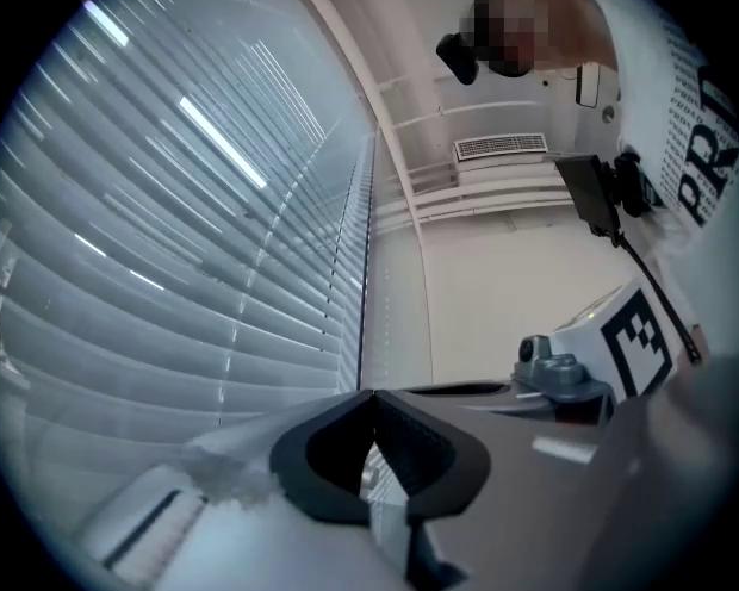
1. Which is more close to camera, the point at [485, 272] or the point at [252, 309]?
the point at [252, 309]
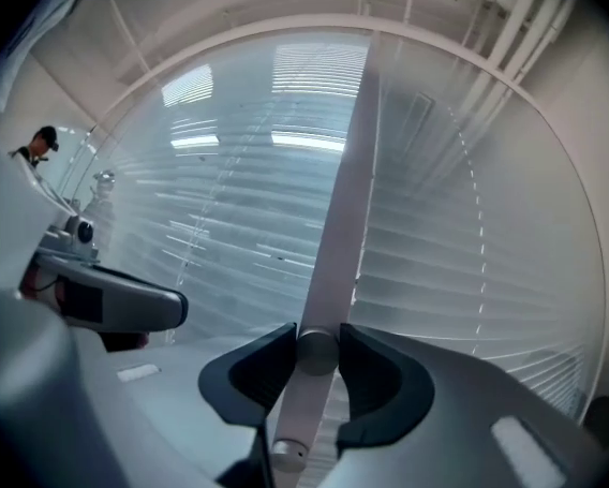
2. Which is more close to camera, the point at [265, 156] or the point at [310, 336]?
the point at [310, 336]
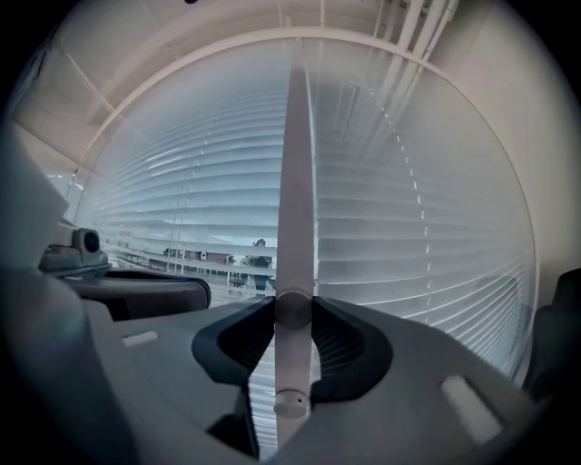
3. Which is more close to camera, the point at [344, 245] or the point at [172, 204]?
the point at [344, 245]
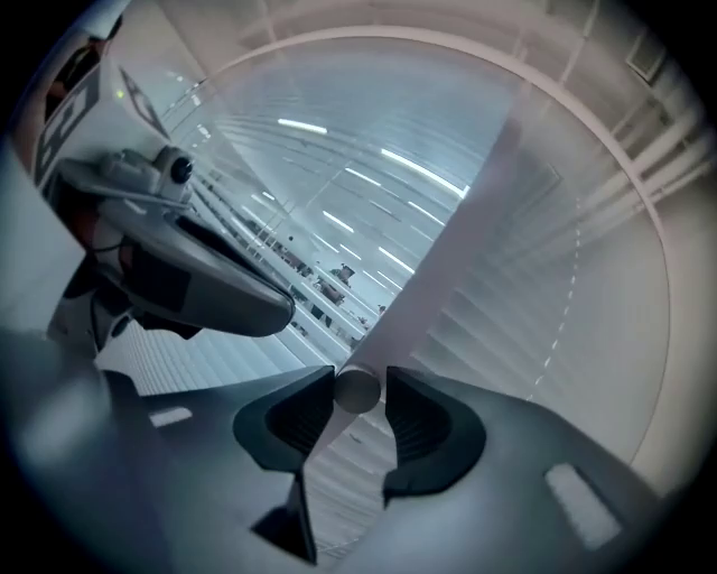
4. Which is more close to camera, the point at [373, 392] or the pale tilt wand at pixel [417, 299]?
the point at [373, 392]
